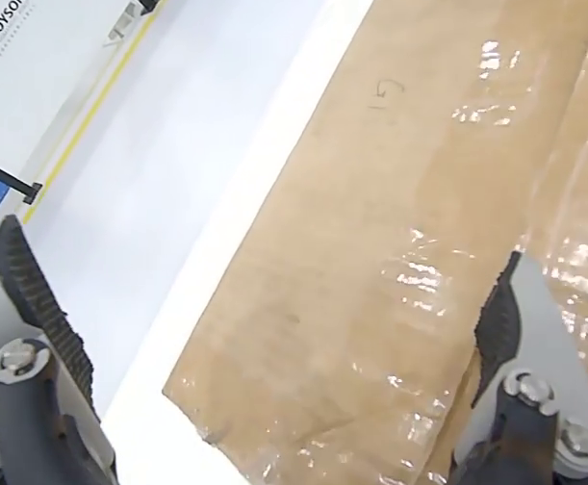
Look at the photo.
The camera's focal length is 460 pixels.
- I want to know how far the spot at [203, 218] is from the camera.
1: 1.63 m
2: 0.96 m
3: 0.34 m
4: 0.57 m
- 1
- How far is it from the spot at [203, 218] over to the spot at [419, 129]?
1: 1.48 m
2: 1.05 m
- 1
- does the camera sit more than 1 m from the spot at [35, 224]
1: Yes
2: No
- 1
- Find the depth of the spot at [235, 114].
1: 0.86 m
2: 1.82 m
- 2
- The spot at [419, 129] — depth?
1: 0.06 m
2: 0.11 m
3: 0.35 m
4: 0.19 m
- 4
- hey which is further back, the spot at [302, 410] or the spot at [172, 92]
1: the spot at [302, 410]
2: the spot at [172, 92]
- 2
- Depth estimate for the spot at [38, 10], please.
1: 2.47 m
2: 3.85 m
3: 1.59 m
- 1
